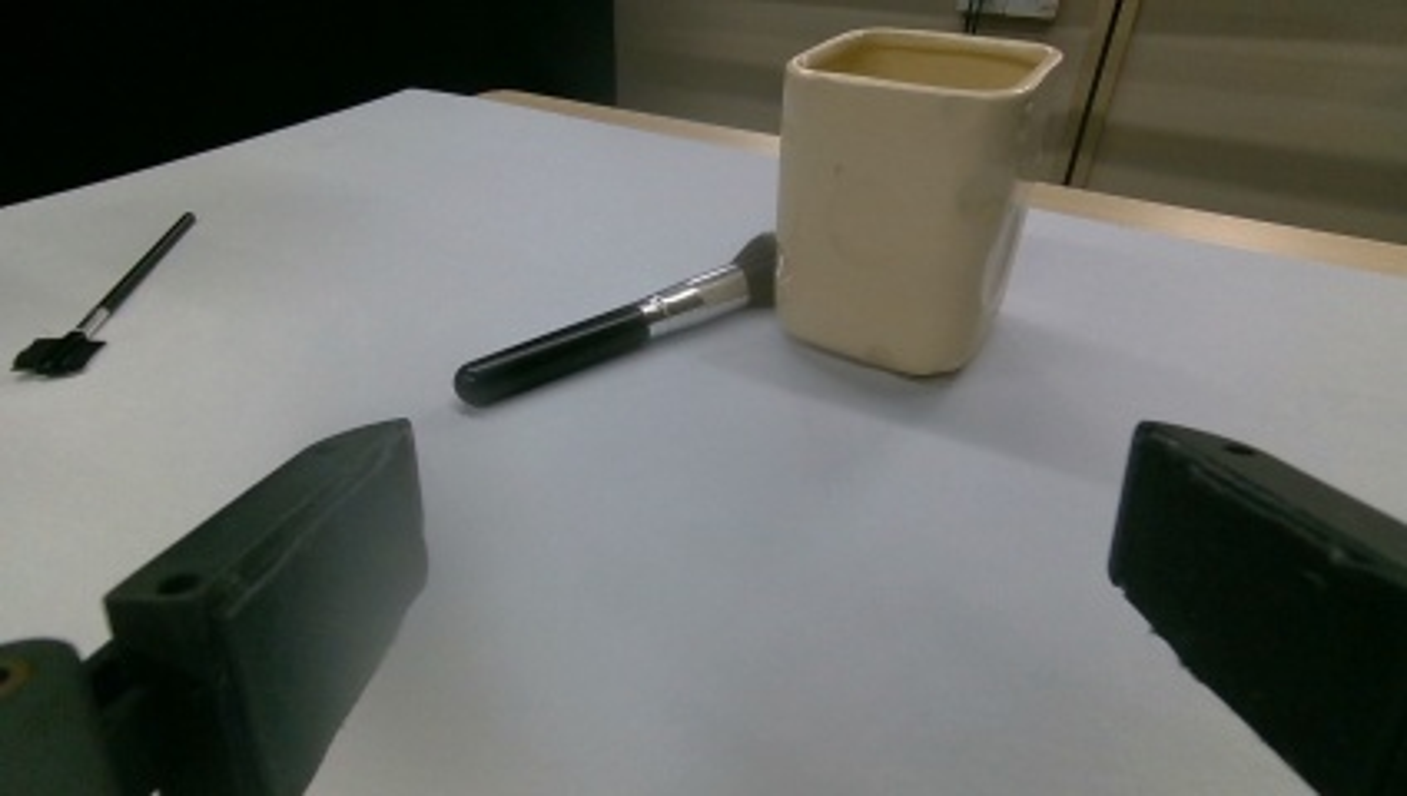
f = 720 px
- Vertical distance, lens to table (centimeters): 17
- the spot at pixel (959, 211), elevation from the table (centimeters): 7
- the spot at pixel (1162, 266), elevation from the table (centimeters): 0
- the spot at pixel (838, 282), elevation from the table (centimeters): 4
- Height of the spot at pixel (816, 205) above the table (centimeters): 7
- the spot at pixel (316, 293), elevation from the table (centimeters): 0
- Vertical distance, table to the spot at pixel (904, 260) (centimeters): 5
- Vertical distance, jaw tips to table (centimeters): 9
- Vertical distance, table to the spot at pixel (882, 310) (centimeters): 3
